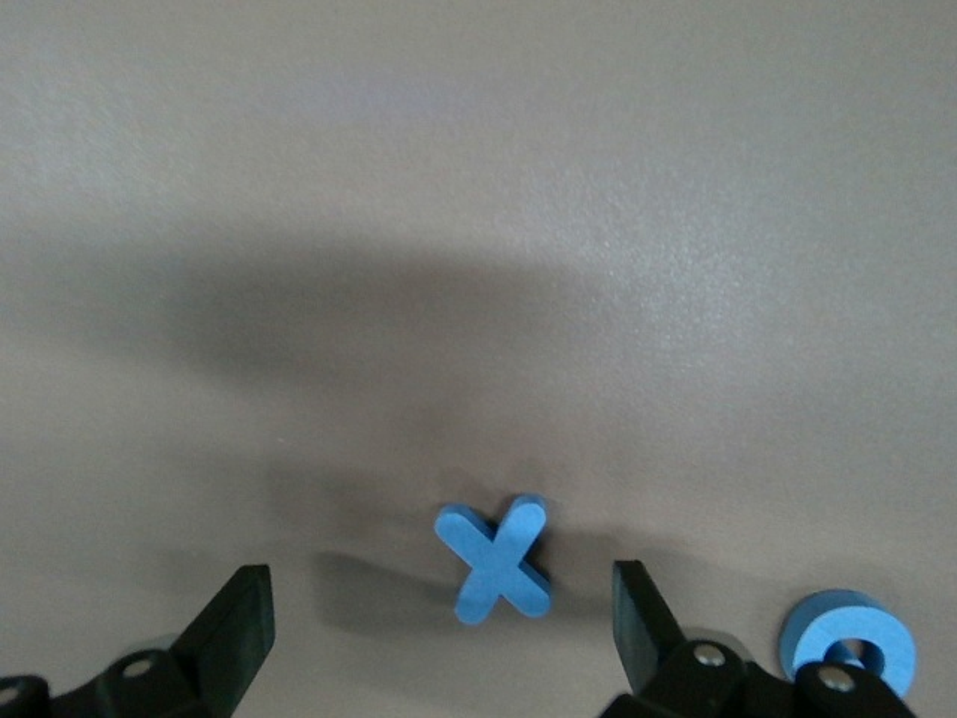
Q: gripper has to go left to reach the round blue letter at (847,649)?
A: no
